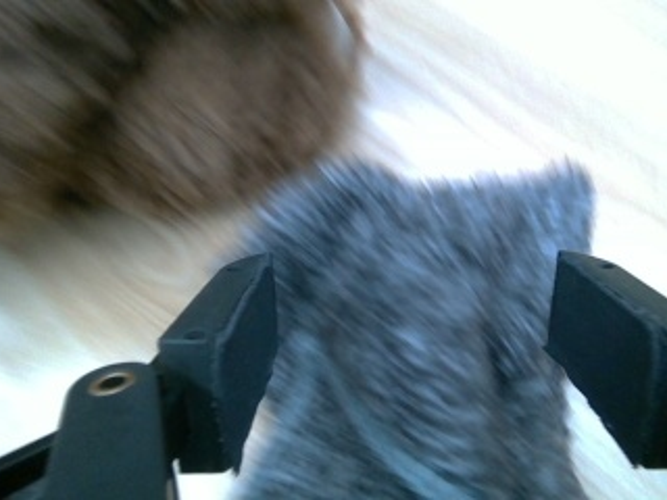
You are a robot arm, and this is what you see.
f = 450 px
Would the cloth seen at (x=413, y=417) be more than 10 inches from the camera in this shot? No
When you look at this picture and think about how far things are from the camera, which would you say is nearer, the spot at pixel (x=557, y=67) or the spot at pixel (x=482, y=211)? The spot at pixel (x=482, y=211)
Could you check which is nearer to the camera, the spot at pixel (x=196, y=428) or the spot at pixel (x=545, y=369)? The spot at pixel (x=196, y=428)
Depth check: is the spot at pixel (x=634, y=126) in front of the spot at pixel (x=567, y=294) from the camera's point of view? No
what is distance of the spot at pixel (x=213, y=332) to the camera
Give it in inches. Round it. Approximately 3 inches
